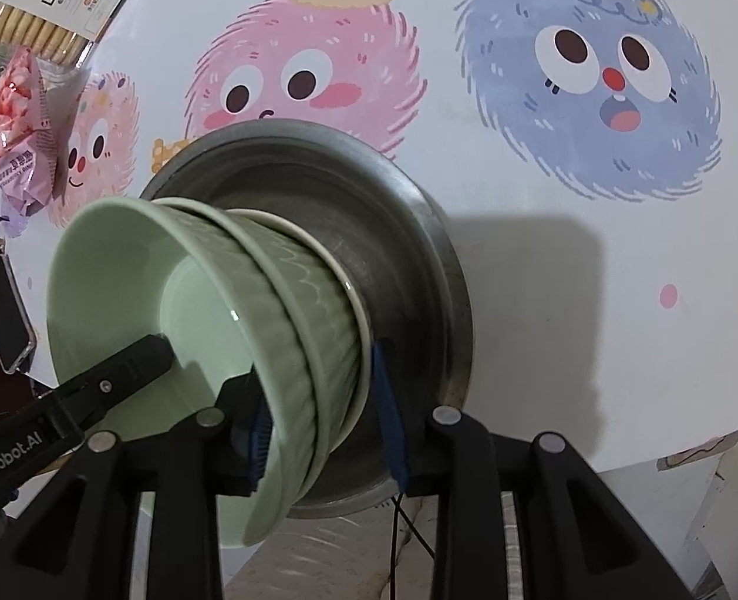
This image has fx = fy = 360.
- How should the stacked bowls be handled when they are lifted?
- Grip the stack firmly by the rims and keep it level so that no bowl slips out.
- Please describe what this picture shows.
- A black robotic gripper is positioned at a tilted stack of pale green bowls in a round metal basin on a white surface decorated with cartoon creatures.
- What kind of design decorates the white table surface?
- Fuzzy cartoon creatures with large eyes
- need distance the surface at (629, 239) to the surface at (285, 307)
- 170 mm
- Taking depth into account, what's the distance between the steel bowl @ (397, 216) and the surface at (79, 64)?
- 403 mm
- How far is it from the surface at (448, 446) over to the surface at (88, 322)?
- 139 mm
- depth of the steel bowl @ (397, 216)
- 129 mm
